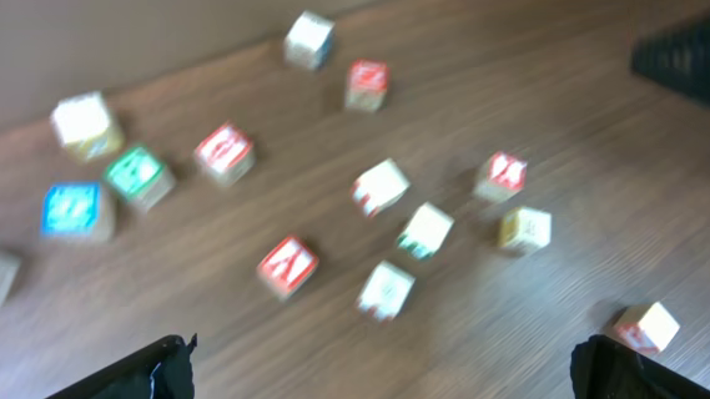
<question>Which is closest to the pincers, the green-faced cube at (139,176) or the dog-picture cube at (285,268)?</question>
<answer>the dog-picture cube</answer>
